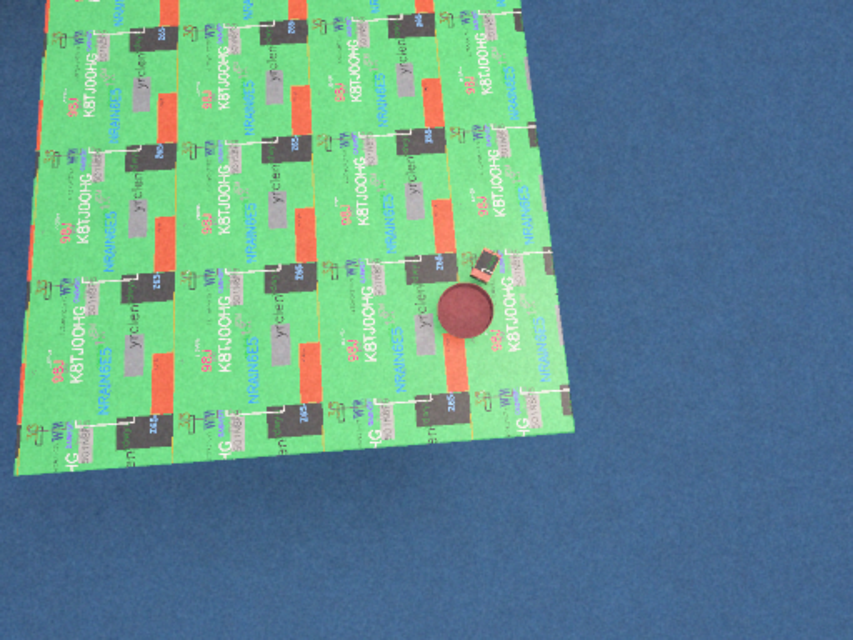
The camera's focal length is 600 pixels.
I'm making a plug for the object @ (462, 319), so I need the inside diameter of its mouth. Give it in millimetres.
91
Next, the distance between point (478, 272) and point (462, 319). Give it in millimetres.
83
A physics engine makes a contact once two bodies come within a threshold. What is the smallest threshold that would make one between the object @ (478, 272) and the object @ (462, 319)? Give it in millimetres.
13
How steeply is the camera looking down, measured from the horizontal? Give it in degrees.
77
